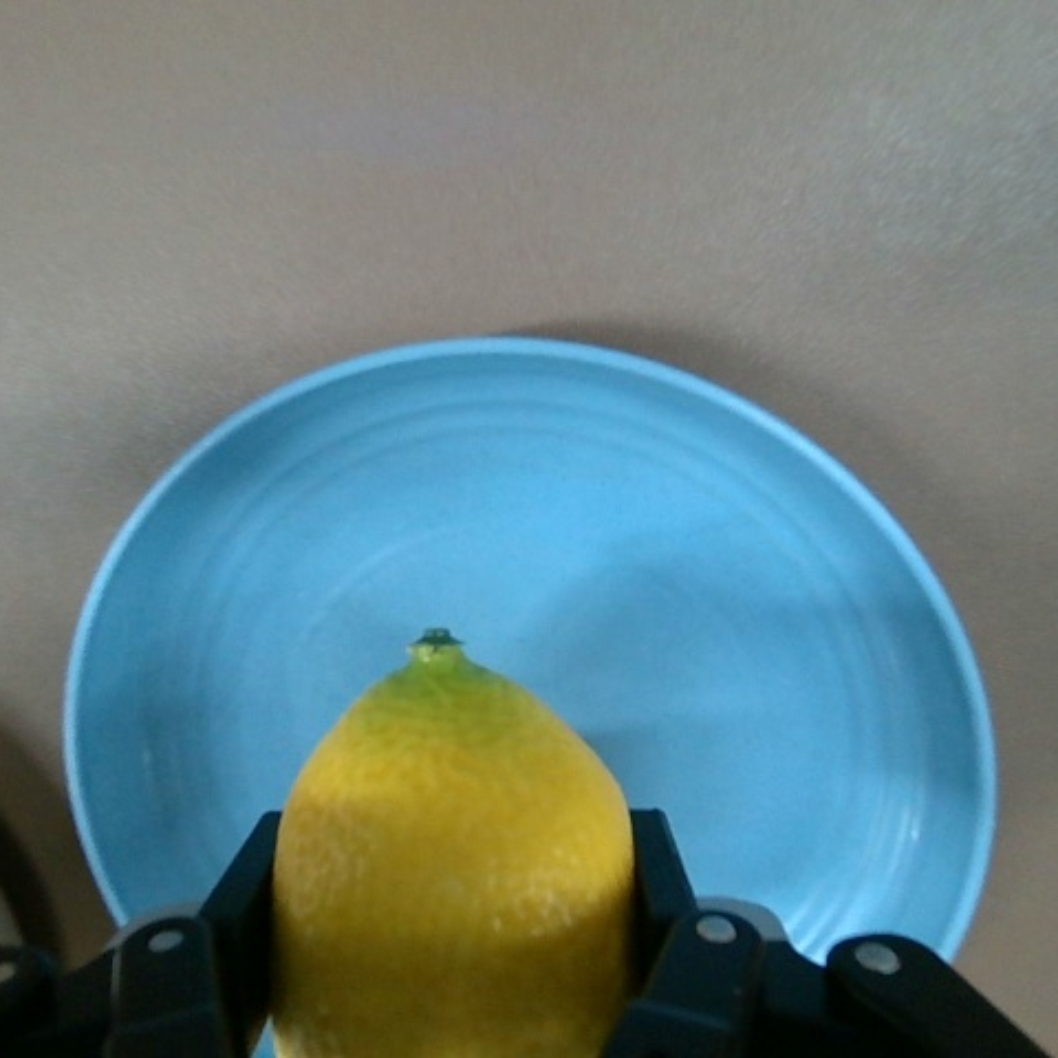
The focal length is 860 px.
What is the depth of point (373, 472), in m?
0.17
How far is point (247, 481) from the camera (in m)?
0.17
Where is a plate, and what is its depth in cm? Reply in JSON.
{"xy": [635, 545], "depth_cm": 17.0}
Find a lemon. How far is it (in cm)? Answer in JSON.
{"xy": [455, 880], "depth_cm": 11.0}
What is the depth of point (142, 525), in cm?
15.8
